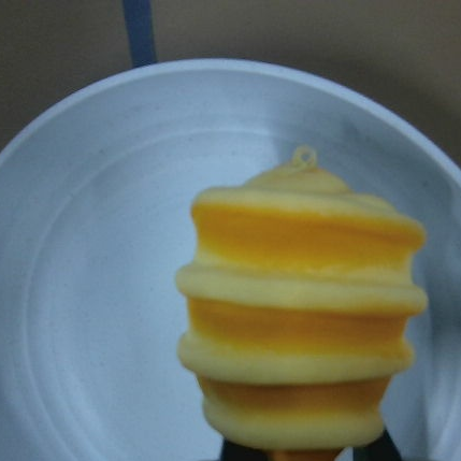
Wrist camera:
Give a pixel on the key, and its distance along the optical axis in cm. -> Not in the image
